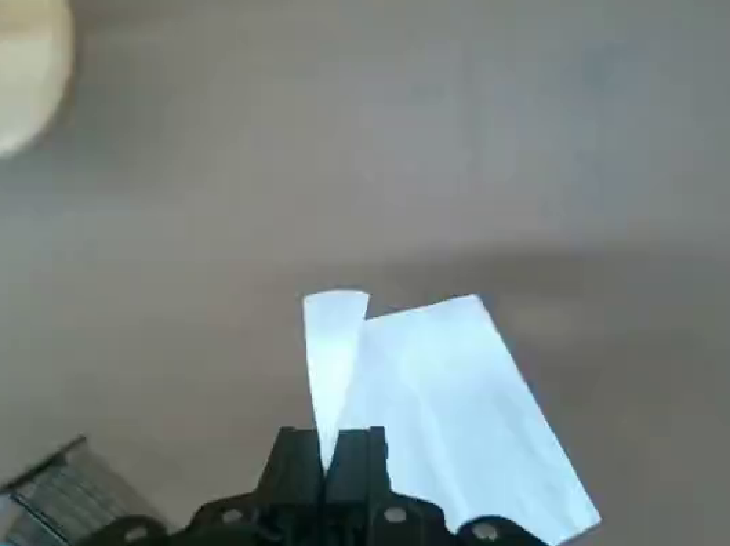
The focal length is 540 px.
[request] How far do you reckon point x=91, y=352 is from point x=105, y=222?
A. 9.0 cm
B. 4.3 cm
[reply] A. 9.0 cm
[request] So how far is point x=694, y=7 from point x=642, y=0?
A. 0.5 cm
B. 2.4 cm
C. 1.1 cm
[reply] B. 2.4 cm
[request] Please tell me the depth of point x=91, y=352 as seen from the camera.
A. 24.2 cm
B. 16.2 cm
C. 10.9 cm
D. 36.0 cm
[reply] D. 36.0 cm
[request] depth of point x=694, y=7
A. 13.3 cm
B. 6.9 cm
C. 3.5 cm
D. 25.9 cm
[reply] D. 25.9 cm
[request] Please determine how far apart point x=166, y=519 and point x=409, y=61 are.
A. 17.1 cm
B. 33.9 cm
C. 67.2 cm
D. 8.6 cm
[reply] B. 33.9 cm
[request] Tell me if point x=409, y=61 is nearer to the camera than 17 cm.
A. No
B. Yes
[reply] A. No
